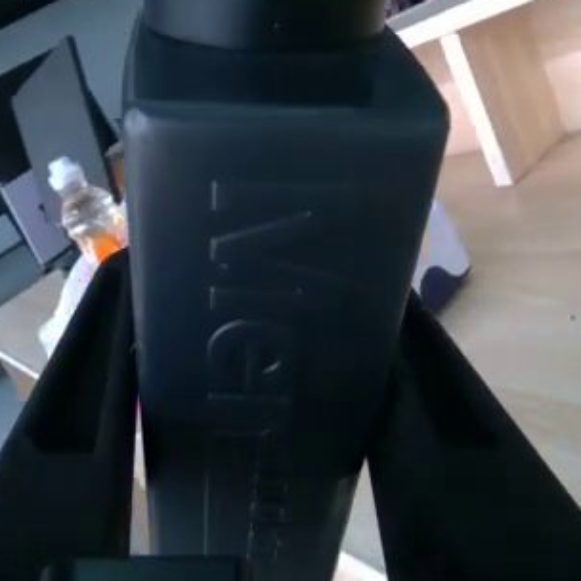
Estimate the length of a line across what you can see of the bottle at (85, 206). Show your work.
True size ~ 6.4 cm
Opposite edges: (62, 221), (107, 192)
Apparent size = sqrt((107 - 62)**2 + (221 - 192)**2) = 54 px
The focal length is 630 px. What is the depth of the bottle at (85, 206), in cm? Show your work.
Distance = focal length * true size / apparent size = 630 * 6.4 / 54 = 74.7 cm
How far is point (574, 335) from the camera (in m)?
0.383
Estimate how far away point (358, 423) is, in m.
0.090
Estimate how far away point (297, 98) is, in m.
0.064
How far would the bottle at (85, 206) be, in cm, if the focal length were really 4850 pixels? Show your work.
Distance = focal length * true size / apparent size = 4850 * 6.4 / 54 = 574.8 cm
